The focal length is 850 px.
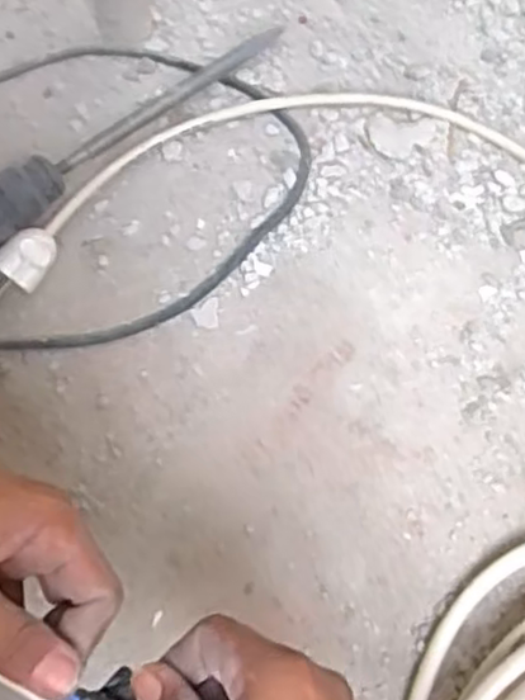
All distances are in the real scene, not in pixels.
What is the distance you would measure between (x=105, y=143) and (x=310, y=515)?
0.310 m

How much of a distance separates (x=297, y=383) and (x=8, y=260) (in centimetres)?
21.7

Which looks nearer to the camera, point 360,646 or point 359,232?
point 360,646

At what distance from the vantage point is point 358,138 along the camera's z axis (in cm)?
65.3

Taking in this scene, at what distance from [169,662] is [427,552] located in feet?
0.681

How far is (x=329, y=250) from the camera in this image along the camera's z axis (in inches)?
24.18

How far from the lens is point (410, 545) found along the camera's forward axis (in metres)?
0.511

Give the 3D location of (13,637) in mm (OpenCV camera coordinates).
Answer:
(-89, 102, 327)

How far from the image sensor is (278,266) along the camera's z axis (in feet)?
1.997

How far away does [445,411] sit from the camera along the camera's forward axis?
54.6 centimetres

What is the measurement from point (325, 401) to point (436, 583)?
0.432 ft

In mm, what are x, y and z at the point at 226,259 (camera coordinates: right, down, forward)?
(-24, -67, 616)

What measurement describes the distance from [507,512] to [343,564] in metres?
0.104

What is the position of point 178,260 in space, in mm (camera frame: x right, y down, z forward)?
(-60, -67, 625)

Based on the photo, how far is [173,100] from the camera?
0.637 meters

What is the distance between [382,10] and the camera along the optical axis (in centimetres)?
72.5

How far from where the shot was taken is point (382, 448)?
0.539 metres

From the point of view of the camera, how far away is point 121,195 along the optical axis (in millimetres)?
657

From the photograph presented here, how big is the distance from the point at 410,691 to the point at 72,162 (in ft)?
1.368
